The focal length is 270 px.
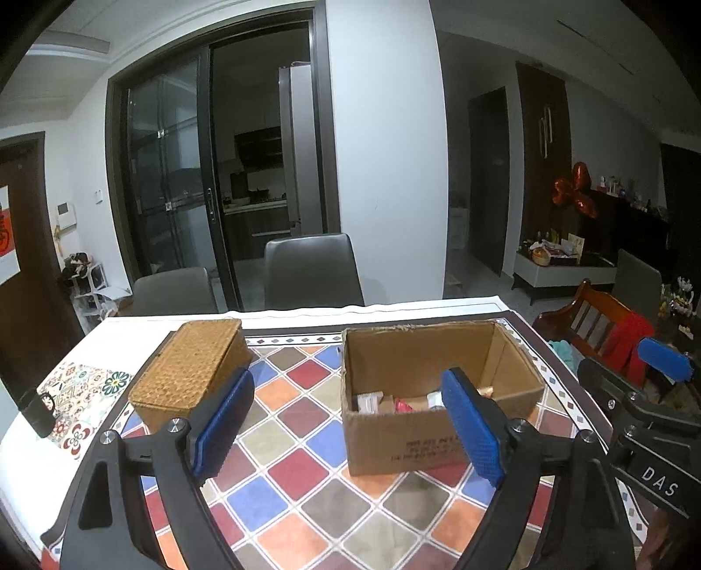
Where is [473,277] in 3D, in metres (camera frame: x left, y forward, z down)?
(-1.358, 2.669, -0.225)

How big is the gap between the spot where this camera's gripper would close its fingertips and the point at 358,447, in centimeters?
18.8

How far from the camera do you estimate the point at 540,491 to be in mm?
226

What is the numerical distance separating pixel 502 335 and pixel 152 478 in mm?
586

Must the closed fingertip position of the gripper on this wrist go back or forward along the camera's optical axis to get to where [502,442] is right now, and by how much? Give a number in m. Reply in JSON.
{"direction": "back", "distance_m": 0.067}

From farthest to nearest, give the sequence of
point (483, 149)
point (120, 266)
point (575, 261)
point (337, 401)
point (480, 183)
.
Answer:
point (480, 183) > point (483, 149) > point (575, 261) > point (120, 266) > point (337, 401)

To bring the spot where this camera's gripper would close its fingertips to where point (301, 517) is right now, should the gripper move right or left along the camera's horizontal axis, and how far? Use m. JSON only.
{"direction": "left", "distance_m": 0.058}

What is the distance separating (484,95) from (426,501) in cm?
360.4

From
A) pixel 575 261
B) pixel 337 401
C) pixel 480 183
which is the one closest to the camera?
pixel 337 401

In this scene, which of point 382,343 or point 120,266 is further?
point 120,266

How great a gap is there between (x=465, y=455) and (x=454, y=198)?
3.649 metres

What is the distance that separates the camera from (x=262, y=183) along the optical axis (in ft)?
11.038

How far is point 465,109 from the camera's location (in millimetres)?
2705

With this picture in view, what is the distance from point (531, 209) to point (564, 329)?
1895 millimetres

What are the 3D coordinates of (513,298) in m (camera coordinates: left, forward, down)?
(-1.557, 2.183, 0.005)

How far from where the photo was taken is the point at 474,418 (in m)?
0.079

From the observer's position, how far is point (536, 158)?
1.778 metres

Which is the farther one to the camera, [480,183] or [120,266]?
[480,183]

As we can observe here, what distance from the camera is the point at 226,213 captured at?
10.437ft

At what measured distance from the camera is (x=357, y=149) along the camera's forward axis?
121.4 centimetres

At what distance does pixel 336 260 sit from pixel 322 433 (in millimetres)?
810

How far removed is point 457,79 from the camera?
8.155ft

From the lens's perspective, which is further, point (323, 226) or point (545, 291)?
point (545, 291)

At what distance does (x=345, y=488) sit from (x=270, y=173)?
372.8 centimetres

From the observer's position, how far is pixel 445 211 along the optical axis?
4.479ft

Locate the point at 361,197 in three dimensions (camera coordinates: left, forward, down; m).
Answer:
(-0.074, 1.329, -0.519)

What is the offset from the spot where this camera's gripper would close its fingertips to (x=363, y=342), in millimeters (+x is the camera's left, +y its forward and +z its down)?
(-23, 243, 27)
